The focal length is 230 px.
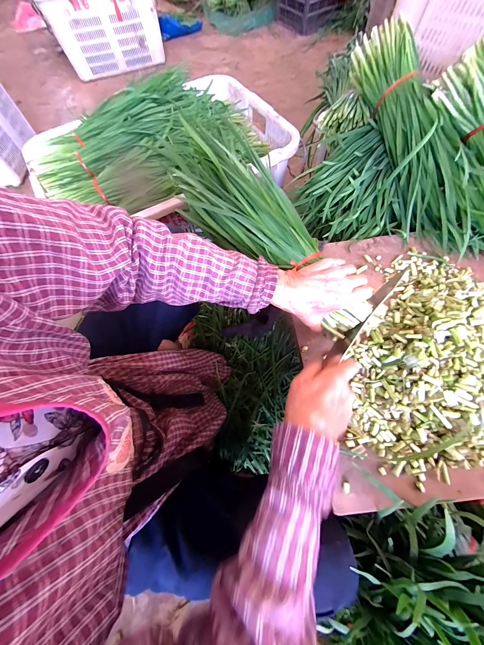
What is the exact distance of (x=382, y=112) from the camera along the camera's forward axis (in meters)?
0.47

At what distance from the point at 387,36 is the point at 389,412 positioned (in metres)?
0.71

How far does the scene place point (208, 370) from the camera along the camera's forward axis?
24.19 inches

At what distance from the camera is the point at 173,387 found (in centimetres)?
53.5

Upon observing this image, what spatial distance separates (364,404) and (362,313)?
5.17 inches

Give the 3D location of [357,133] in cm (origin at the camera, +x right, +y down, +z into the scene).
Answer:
(26.7, -43.6, 52.0)

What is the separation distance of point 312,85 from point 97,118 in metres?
1.42

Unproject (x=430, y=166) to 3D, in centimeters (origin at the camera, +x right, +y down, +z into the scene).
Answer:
(35.7, -29.7, 42.8)

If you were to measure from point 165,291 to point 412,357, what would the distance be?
35.4cm

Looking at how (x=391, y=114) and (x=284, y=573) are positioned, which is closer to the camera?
(x=284, y=573)

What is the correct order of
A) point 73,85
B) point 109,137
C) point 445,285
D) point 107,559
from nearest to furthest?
point 107,559
point 445,285
point 109,137
point 73,85

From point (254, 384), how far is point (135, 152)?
2.223 ft

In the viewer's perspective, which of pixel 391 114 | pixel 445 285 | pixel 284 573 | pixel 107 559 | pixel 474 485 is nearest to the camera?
pixel 284 573

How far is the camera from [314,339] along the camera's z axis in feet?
1.25

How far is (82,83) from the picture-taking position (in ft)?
4.85

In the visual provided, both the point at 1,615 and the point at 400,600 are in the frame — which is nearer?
the point at 1,615

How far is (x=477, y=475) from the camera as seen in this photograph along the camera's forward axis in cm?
29.9

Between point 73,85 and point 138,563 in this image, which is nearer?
point 138,563

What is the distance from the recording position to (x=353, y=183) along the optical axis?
457 mm

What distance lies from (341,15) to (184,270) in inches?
109.08

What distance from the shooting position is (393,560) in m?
0.28

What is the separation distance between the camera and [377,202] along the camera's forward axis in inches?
18.77

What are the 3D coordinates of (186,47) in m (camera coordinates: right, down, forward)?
(-0.426, -2.116, 1.730)
